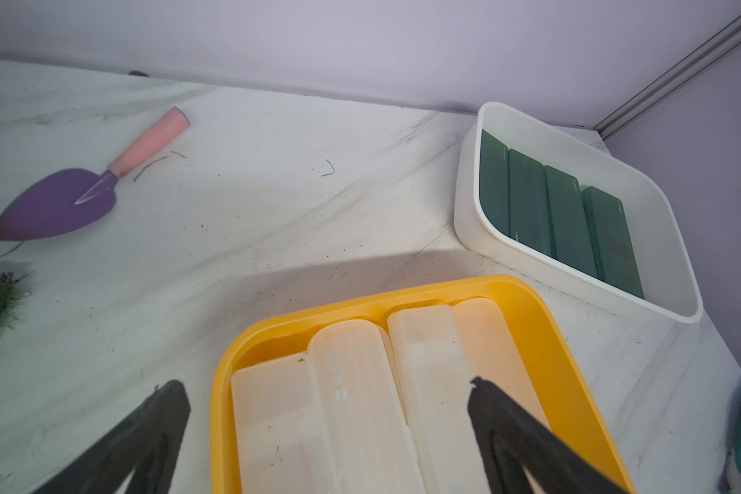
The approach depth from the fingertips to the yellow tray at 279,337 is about 0.124 m.
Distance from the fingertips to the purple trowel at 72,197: 0.361 m.
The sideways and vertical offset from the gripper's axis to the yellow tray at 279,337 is 0.048 m to the left and 0.100 m down.
